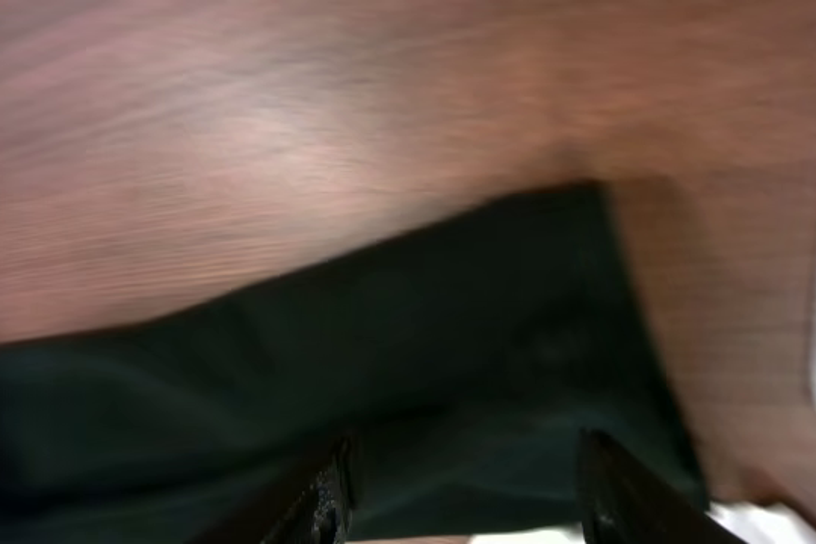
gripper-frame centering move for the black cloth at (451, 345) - left: 7 mm; down: 36 mm
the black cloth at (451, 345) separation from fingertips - 99 mm
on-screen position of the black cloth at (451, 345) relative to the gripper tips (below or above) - above
